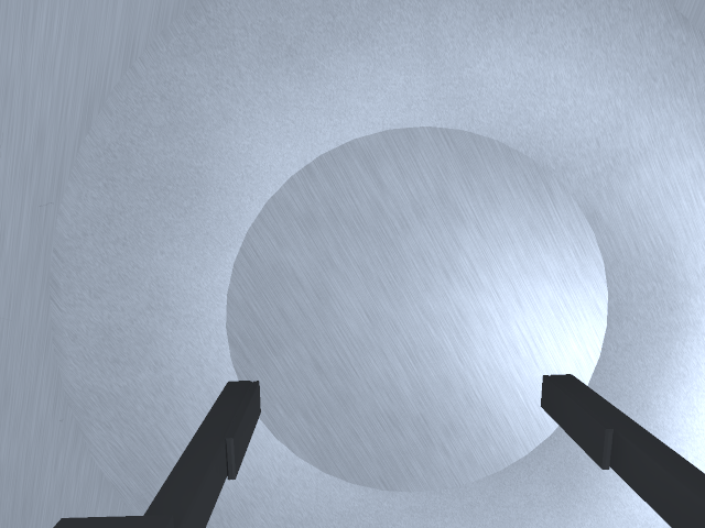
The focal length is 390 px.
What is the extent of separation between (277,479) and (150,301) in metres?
0.081

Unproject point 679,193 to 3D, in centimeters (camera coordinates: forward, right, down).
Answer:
(12.6, 10.5, -2.3)

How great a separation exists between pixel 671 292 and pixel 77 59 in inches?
8.31

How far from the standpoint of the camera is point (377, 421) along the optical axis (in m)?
0.148

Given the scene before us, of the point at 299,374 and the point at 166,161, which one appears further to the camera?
the point at 299,374

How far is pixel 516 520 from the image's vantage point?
151mm

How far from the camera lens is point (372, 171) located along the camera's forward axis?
0.428 feet

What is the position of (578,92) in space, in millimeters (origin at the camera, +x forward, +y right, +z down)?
(121, 69, -53)

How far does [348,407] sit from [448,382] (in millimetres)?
38

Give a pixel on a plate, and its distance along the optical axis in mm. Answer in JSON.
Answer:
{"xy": [391, 255], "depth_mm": 136}

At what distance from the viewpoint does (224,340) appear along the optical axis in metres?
0.140

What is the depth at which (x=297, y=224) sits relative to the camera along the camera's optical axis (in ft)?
0.438

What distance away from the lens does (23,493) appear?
0.156 m

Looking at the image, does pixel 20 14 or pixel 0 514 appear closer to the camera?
pixel 20 14

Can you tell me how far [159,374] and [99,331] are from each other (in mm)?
24

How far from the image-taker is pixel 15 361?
5.70 inches

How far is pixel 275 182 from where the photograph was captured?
0.426 ft
